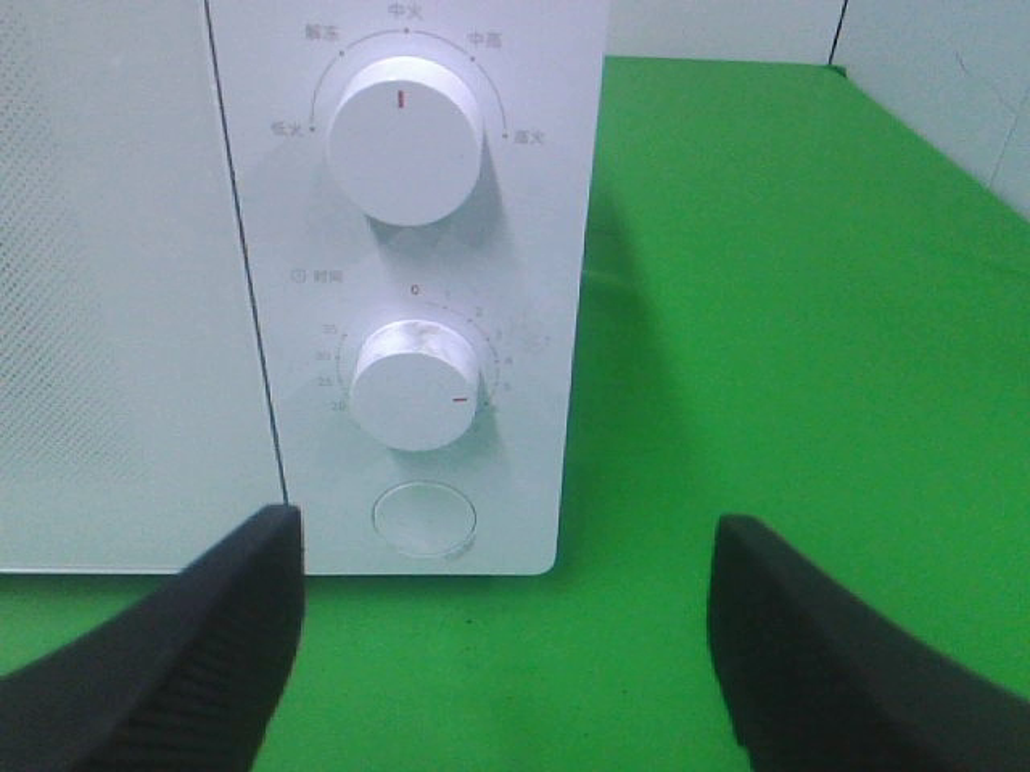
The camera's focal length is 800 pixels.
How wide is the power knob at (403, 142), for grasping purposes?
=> 3.5 centimetres wide.
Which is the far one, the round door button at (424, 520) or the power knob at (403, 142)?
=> The round door button is the farther one.
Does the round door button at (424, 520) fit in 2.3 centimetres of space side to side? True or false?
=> False
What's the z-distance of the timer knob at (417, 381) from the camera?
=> Depth: 22.6 centimetres.
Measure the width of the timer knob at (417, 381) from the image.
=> Just about 3.6 centimetres.
